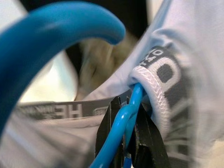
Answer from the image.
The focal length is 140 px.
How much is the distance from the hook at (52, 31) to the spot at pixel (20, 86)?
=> 27 millimeters
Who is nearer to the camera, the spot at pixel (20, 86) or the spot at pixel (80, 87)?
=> the spot at pixel (20, 86)
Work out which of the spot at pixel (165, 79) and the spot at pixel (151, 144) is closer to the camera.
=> the spot at pixel (151, 144)
